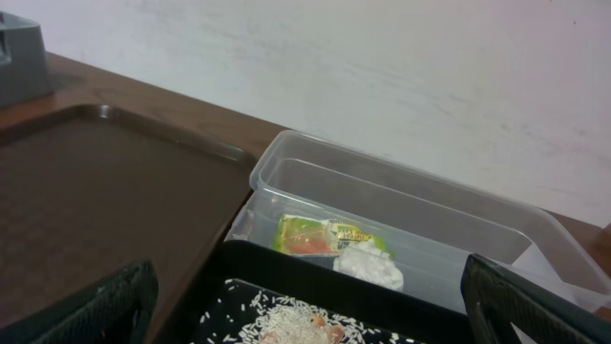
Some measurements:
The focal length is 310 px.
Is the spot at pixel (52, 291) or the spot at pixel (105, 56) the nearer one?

The spot at pixel (52, 291) is closer to the camera.

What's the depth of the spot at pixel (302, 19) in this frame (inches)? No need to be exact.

21 in, roughly.

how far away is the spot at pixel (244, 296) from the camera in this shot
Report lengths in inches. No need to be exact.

Close to 11 in.

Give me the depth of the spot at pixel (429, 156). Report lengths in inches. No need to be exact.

That's 24 in.

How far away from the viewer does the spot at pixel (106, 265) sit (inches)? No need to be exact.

Depth: 10 in.

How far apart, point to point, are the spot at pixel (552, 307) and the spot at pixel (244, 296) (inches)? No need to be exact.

Around 10 in.

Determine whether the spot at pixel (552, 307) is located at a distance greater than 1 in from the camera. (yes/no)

yes

